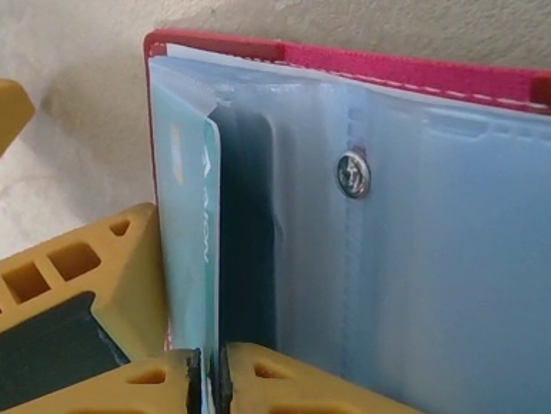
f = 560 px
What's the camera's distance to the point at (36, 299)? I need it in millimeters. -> 112 millimeters.
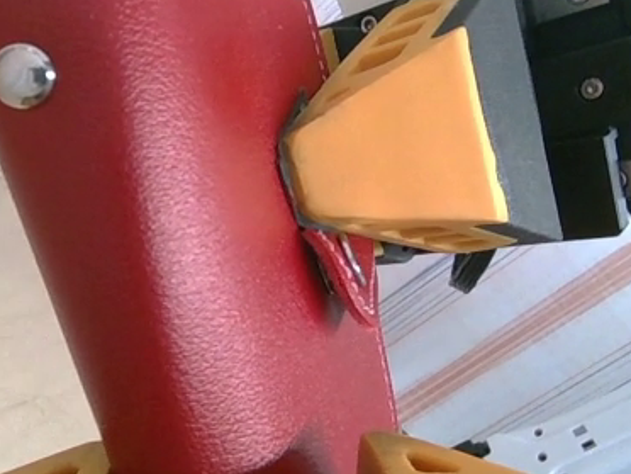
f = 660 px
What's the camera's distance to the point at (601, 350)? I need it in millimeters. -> 769 millimeters.
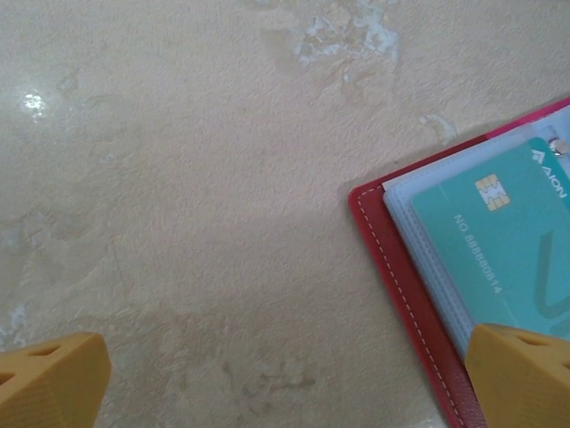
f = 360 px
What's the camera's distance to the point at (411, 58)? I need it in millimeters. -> 143 millimeters.
